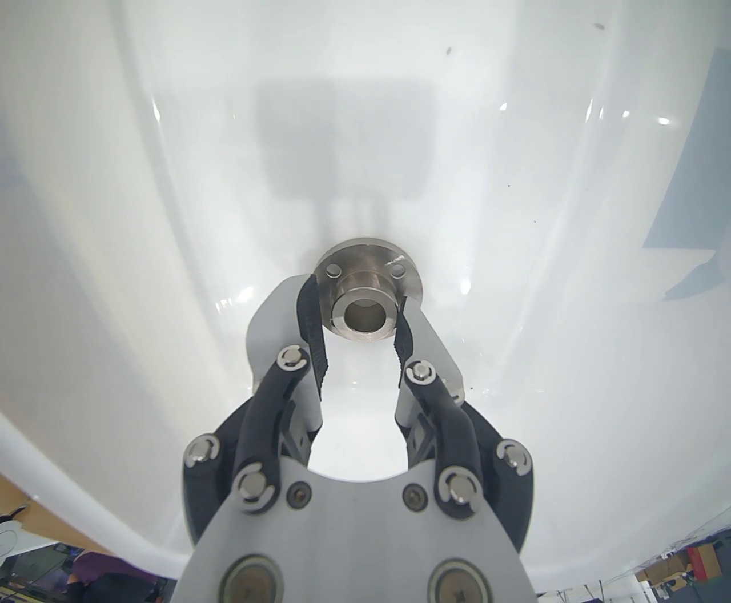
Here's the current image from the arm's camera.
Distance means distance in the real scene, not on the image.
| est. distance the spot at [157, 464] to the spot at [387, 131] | 26.2 cm |
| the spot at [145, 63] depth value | 9.3 cm |
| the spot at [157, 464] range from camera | 19.4 cm |
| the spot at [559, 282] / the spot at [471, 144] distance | 8.3 cm |
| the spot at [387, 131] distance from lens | 10.4 cm |
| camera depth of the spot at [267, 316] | 10.4 cm |
